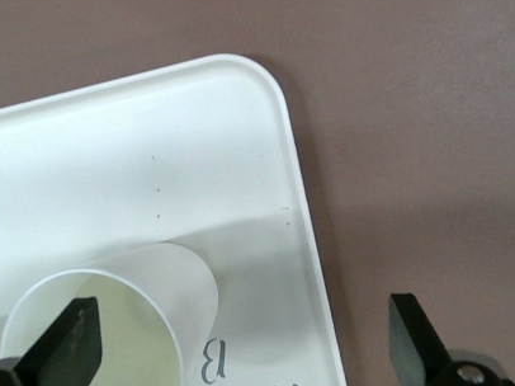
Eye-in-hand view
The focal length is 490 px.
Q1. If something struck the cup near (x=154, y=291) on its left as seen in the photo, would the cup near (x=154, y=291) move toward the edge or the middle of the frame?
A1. the middle

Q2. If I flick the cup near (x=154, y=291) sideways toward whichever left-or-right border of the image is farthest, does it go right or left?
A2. right

